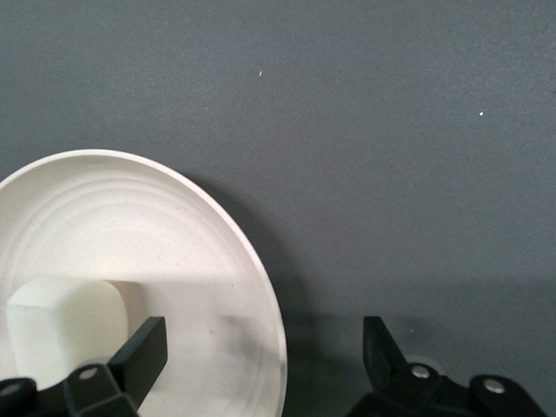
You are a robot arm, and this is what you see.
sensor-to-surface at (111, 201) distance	18cm
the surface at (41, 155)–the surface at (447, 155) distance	23cm
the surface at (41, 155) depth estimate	20cm
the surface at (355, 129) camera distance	17cm
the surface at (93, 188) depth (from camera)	18cm
